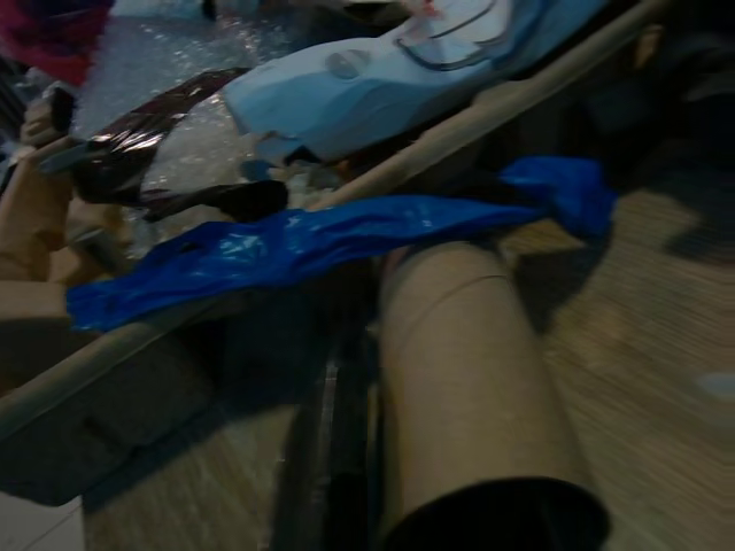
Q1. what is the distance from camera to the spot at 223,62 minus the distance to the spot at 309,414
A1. around 0.163 m

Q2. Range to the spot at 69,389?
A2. around 0.107 m

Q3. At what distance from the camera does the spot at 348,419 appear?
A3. around 0.075 m

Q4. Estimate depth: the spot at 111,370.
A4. around 0.112 m

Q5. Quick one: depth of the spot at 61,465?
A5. around 0.118 m

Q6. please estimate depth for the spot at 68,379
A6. around 0.107 m

